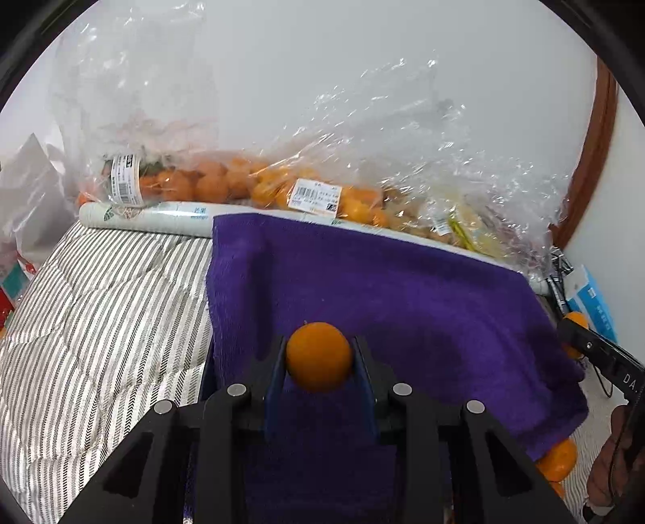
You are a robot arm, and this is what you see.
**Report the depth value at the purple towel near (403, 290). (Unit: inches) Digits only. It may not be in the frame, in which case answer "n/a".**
8.6

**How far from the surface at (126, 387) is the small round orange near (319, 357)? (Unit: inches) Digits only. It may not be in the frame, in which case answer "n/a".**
5.0

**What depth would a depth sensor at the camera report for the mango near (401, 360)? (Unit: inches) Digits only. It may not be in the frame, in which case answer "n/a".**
n/a

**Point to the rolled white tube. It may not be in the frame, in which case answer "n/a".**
(161, 216)

